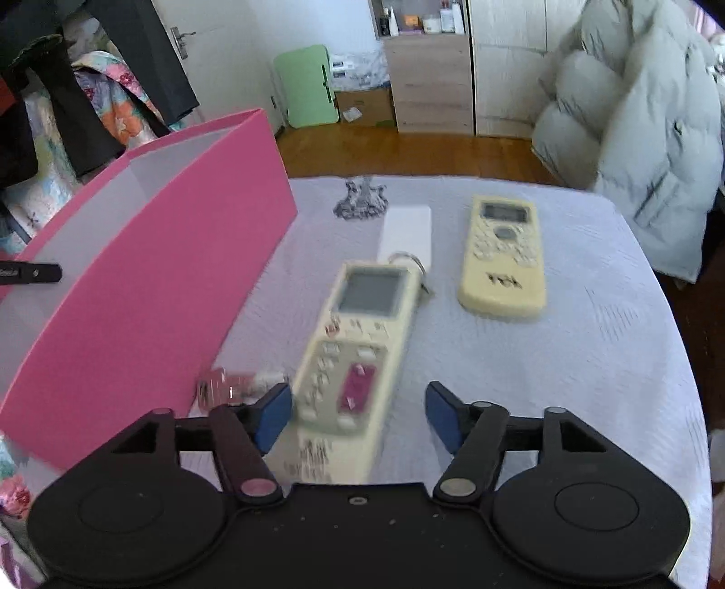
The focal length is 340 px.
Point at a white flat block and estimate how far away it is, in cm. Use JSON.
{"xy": [408, 235], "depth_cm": 25.3}
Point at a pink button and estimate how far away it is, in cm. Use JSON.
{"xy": [357, 388], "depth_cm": 15.8}
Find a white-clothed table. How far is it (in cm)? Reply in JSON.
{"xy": [588, 361], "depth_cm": 15.9}
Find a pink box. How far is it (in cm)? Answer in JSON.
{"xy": [150, 290], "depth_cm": 15.4}
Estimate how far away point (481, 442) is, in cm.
7.2
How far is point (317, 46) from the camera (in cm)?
162.8
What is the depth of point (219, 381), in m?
0.193
